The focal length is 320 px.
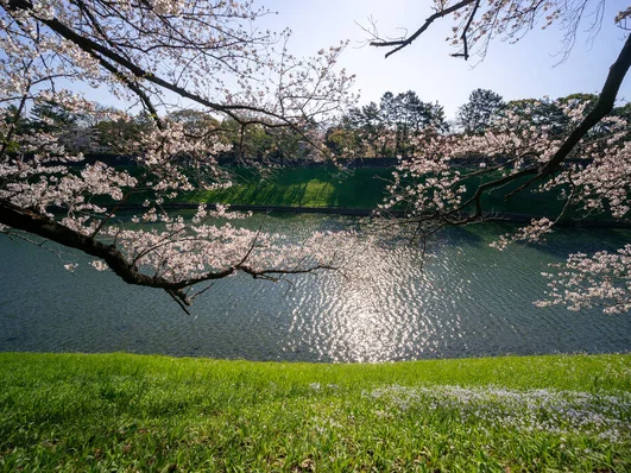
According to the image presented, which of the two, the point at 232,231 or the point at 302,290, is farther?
the point at 302,290

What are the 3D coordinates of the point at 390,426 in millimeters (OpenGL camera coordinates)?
(880, -2215, -3725)

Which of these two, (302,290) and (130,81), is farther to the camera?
(302,290)

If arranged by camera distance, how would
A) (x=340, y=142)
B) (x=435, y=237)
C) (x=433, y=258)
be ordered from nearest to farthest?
1. (x=340, y=142)
2. (x=433, y=258)
3. (x=435, y=237)

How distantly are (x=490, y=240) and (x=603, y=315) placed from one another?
13562 mm

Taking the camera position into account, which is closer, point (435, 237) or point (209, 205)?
point (435, 237)

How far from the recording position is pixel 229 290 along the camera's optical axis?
17.6 meters

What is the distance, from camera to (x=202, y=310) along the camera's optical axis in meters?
15.4

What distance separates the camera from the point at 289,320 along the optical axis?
15094mm

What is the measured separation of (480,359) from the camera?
11.0m

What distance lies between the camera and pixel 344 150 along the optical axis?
6.57 m

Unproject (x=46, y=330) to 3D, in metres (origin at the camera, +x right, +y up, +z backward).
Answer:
(-11.13, -3.92, -13.71)

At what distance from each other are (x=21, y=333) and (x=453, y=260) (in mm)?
23922

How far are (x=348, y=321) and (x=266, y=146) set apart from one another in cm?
1098

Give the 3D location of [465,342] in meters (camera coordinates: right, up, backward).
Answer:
(6.31, -4.47, -13.29)

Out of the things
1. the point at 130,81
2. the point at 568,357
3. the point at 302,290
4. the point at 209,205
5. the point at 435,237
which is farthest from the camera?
the point at 209,205

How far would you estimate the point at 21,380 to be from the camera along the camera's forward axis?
6.70m

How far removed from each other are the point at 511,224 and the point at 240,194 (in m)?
32.8

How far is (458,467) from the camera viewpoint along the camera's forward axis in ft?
9.07

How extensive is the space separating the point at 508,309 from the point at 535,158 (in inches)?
509

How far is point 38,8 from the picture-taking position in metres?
3.65

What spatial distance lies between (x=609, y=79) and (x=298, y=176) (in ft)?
148

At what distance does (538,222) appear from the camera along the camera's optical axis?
8164 millimetres
